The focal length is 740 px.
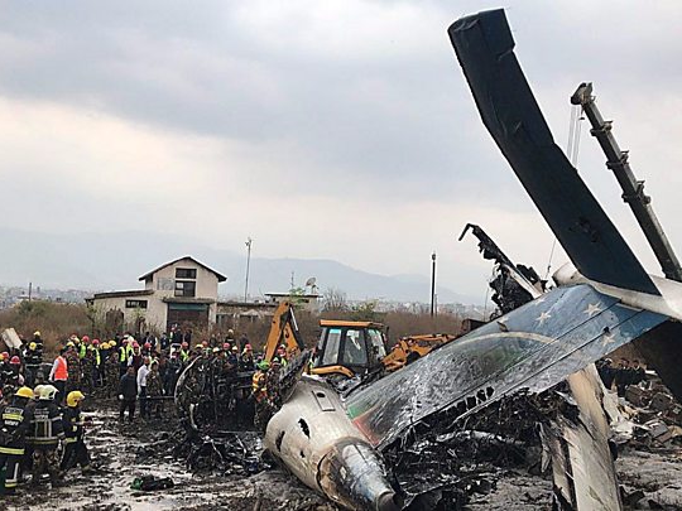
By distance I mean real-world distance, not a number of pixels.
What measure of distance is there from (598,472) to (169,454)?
27.7 feet

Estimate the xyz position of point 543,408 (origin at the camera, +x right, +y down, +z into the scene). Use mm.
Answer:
(2121, 1600, 7811)

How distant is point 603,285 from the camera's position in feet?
25.9

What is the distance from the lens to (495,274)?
40.5 feet

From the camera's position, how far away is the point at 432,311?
50.6 m

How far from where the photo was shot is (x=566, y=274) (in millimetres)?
9205

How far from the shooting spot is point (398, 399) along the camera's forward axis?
9.07m

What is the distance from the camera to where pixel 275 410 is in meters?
13.1

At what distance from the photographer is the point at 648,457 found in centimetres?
1486

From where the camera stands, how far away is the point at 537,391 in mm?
7417

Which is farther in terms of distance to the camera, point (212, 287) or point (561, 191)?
point (212, 287)

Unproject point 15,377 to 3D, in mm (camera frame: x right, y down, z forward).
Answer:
(-6541, 2465, 14828)

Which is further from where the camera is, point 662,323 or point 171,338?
point 171,338

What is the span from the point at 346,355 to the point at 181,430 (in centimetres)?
351

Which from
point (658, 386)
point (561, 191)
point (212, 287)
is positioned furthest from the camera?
point (212, 287)

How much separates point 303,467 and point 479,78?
222 inches

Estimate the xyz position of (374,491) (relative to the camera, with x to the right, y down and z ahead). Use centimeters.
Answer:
(33, 236, 741)

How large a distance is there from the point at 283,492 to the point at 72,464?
3851 mm

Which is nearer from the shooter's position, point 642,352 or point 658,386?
point 642,352

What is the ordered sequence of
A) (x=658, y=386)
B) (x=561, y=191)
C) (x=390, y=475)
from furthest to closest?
(x=658, y=386) → (x=390, y=475) → (x=561, y=191)

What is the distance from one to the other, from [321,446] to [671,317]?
14.2 ft

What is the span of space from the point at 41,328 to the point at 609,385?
29.8m

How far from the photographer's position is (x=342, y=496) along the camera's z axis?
26.2ft
